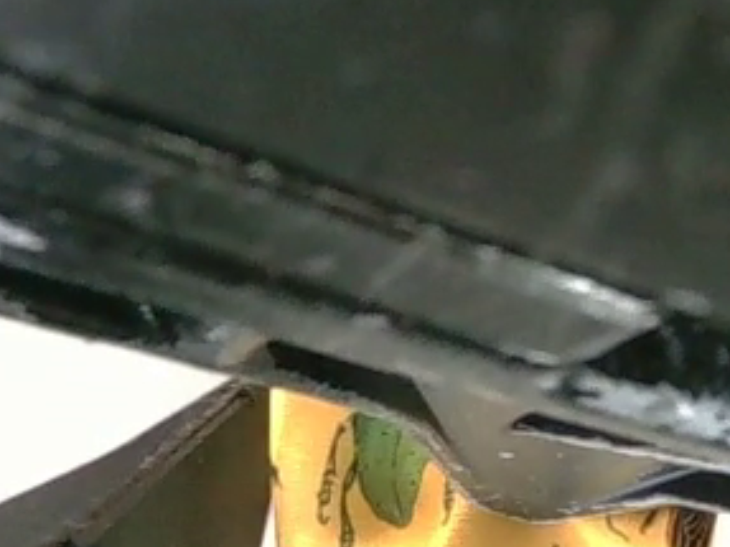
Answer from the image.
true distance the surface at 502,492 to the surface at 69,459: 9.5 cm.
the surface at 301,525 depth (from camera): 12.0 cm.
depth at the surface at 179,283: 3.7 cm.
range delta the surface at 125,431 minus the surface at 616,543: 5.6 cm.
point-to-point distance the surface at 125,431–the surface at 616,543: 8.9 cm.
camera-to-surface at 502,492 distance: 10.5 cm.
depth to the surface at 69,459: 17.5 cm.
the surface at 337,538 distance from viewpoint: 11.9 cm.
